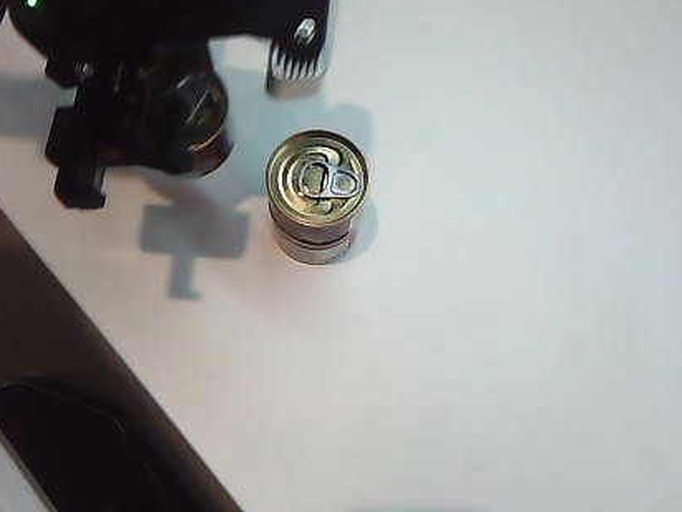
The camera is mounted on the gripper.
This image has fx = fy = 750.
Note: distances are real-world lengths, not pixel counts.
how far apart the point at x=392, y=483 and the point at x=367, y=309
Answer: 4.0 in
distance from camera to the point at x=601, y=355?
Answer: 17.6 in
Estimate the camera's range to the point at x=367, y=309.
Answer: 17.7 in
What is the Euclidean distance between the point at x=520, y=194 and the point at x=601, y=355?
Answer: 4.3 in
Which is further off, the point at x=520, y=194 or the point at x=337, y=149?
Answer: the point at x=520, y=194
